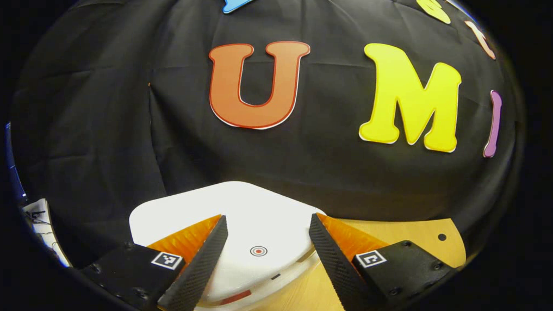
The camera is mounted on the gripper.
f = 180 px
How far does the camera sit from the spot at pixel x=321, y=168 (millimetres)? The spot at pixel x=321, y=168 sits about 463 millimetres away.
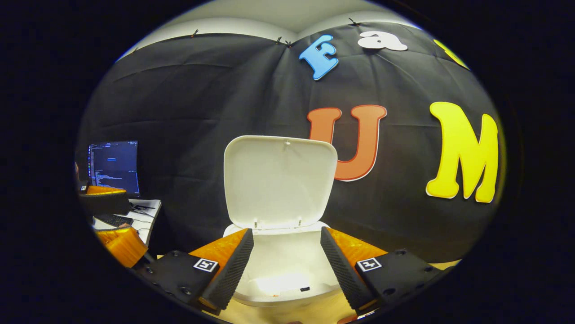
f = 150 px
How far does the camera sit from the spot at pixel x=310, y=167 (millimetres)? The spot at pixel x=310, y=167 sits about 250 millimetres away.
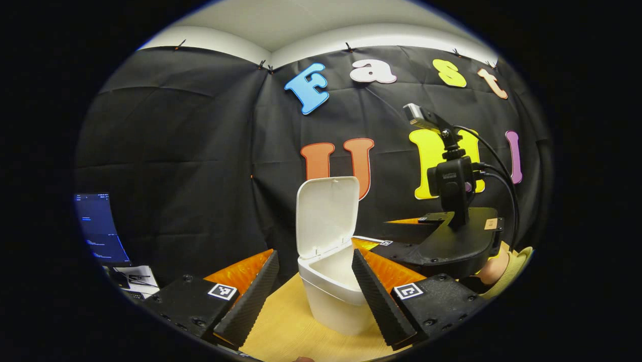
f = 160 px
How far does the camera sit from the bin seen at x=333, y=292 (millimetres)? The bin seen at x=333, y=292 sits about 190 millimetres away.
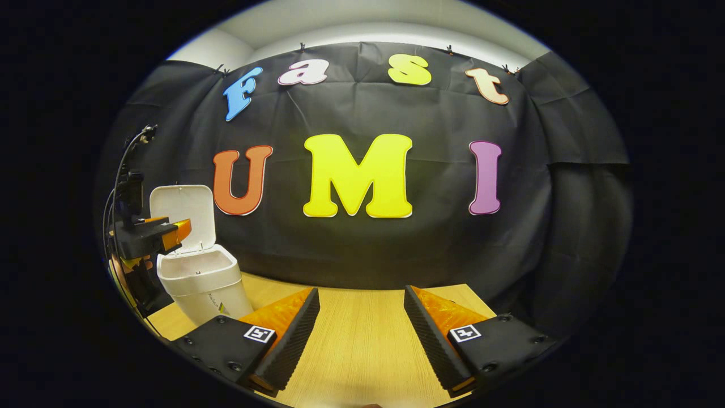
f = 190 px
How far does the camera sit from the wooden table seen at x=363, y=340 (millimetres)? The wooden table seen at x=363, y=340 sits about 381 millimetres away.
